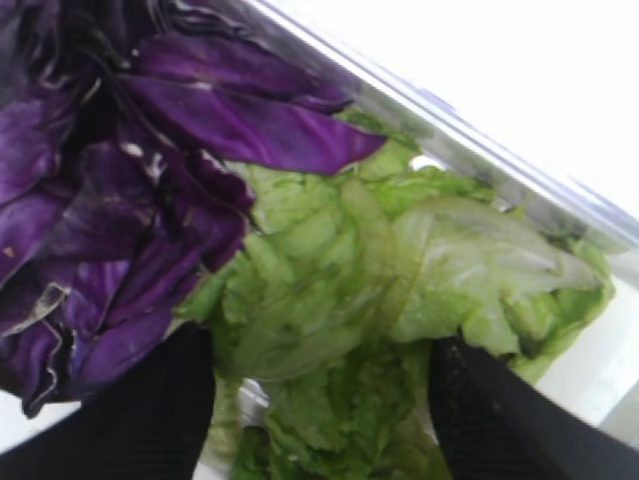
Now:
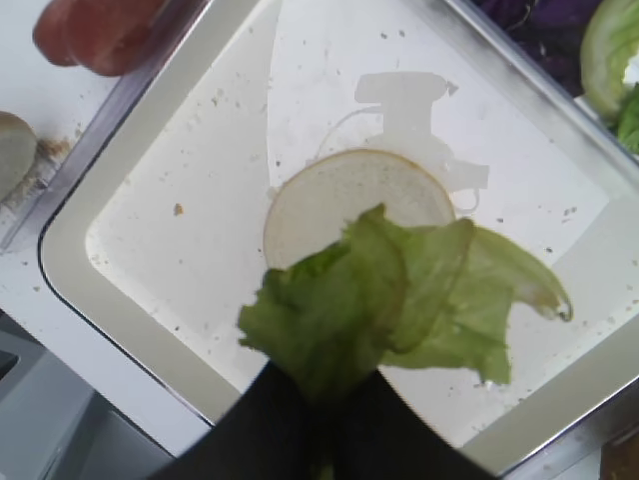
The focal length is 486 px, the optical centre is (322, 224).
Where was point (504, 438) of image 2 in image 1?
out of view
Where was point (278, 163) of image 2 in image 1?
out of view
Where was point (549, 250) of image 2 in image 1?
out of view
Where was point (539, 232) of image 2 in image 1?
out of view
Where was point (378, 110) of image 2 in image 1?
out of view
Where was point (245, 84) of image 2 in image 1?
out of view
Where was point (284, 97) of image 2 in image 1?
out of view
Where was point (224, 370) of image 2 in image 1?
out of view
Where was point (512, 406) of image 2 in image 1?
out of view
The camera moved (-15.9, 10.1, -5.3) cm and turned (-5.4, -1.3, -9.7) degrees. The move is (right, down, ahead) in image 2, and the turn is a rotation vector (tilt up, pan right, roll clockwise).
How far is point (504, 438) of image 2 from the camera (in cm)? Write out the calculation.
Match in image 1: out of view, so can't triangulate
Estimated depth ~ 25.5 cm
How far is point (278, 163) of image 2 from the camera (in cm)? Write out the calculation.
Match in image 1: out of view, so can't triangulate
Estimated depth ~ 24.6 cm
